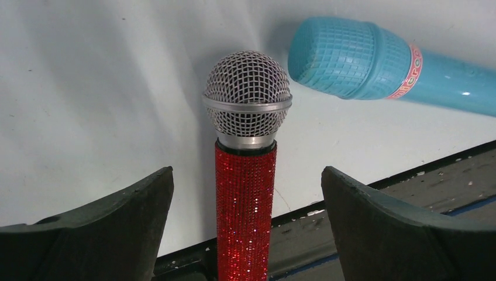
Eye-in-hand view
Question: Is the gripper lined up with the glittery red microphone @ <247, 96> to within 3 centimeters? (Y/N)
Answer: N

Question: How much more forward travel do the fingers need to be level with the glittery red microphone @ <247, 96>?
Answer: 0.7 inches

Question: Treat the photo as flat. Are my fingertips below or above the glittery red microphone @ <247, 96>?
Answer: below

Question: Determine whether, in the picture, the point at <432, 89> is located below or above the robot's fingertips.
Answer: above

